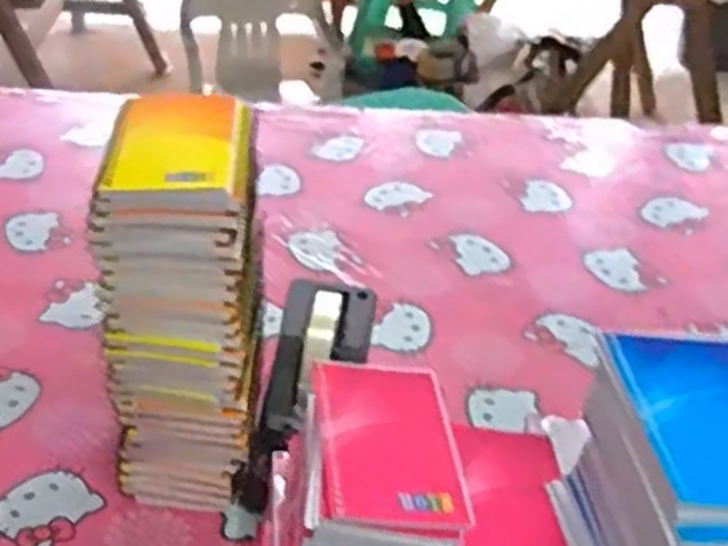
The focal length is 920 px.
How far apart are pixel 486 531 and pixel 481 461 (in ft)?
0.195

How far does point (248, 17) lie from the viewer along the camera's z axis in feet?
8.941

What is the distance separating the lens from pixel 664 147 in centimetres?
131.1

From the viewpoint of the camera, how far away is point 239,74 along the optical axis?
2.695 m

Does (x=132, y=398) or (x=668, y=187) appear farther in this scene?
(x=668, y=187)

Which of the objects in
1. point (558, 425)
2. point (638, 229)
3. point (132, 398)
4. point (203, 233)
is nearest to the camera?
point (203, 233)

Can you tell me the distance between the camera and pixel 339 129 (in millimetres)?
1253

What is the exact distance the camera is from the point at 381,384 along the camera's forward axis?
1.989 feet

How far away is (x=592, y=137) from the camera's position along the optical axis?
1334 mm

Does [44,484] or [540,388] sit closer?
[44,484]

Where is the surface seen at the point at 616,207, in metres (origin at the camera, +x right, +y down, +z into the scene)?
(0.282, -0.071, 1.177)

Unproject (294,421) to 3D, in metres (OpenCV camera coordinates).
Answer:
(-0.053, 0.110, 0.675)

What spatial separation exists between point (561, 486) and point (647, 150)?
767 millimetres

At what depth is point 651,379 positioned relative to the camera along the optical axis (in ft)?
1.834

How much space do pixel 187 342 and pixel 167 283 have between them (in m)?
0.046

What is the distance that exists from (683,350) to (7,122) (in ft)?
3.005

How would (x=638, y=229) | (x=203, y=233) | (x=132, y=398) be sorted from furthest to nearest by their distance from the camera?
1. (x=638, y=229)
2. (x=132, y=398)
3. (x=203, y=233)

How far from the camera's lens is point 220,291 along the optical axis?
1.972 feet

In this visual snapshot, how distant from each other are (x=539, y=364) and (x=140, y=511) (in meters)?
0.411

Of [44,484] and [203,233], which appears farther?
[44,484]

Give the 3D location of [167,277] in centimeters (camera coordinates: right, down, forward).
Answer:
(-12.9, 0.3, 59.3)

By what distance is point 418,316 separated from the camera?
0.957 metres
